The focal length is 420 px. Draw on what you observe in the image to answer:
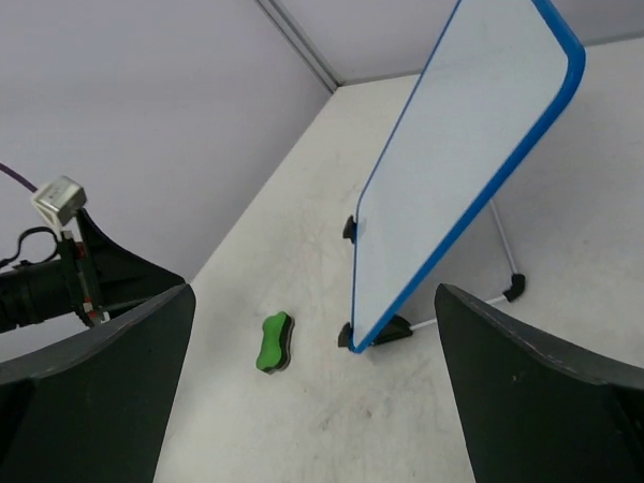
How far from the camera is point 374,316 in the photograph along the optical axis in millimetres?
358

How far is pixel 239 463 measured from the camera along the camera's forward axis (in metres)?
0.439

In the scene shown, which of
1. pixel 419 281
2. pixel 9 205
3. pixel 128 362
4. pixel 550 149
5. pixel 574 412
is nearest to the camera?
pixel 574 412

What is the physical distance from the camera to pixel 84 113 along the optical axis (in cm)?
67.9

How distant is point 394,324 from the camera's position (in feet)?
1.269

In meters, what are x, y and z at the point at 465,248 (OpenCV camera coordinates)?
(0.142, 0.007, 0.416)

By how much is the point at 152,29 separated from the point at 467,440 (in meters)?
0.789

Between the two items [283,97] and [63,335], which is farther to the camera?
[283,97]

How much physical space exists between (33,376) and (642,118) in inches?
18.70

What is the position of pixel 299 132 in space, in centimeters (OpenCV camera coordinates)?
(-4.7, -23.1, 89.1)

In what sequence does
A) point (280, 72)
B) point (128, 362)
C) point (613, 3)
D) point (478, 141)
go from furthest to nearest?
point (280, 72) → point (613, 3) → point (478, 141) → point (128, 362)

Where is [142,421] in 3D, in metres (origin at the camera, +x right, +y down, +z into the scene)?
(-0.046, 0.046, 0.106)

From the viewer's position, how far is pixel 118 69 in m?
0.691

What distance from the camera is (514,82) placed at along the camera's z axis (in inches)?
8.95

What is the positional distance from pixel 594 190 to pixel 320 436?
33.3 cm

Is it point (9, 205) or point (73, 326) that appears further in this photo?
point (73, 326)

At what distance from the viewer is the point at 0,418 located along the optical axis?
59 mm

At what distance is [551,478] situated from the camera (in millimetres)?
79

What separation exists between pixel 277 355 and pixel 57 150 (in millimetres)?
507

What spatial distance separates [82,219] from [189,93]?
445 millimetres

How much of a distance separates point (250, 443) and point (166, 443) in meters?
0.163

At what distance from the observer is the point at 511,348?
0.313 feet

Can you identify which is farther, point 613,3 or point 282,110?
point 282,110
